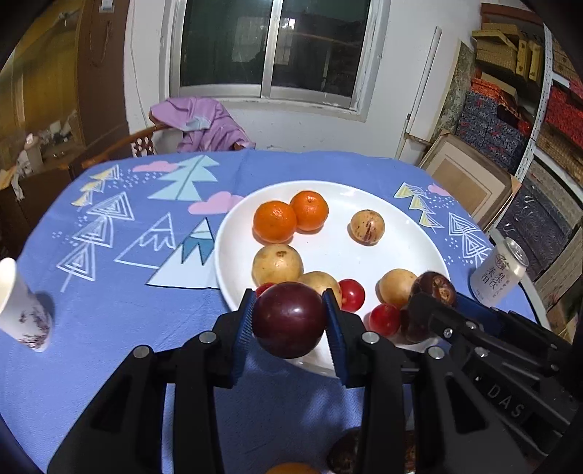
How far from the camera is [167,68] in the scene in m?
0.831

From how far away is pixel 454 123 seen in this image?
41.66 inches

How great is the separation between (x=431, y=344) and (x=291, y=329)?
14.0 centimetres

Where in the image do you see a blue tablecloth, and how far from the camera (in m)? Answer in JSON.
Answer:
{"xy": [120, 321], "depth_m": 0.159}

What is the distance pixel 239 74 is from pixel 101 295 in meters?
1.303

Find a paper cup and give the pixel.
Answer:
(20, 310)

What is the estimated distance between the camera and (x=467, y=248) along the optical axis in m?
0.307

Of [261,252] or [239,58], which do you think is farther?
[239,58]

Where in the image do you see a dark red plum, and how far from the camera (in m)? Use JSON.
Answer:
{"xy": [290, 319], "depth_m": 0.096}

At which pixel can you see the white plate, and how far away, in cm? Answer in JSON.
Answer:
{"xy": [328, 252], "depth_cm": 25.4}

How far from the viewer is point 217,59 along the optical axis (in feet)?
2.993

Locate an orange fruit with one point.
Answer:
(292, 469)

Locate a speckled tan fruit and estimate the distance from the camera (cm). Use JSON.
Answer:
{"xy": [367, 227], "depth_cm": 25.2}

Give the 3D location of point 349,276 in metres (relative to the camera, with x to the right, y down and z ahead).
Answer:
(0.065, 0.039, 0.231)

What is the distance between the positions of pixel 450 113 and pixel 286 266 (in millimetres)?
1618

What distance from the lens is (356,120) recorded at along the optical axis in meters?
1.135

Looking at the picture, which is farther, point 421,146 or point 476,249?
point 421,146

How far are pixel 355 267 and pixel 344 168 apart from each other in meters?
0.251

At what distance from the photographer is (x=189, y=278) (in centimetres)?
20.8

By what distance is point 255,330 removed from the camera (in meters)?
0.103

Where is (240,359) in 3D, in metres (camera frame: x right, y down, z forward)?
(-0.018, 0.046, 0.076)

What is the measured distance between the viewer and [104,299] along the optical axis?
0.169 metres

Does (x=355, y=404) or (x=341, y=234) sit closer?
(x=355, y=404)
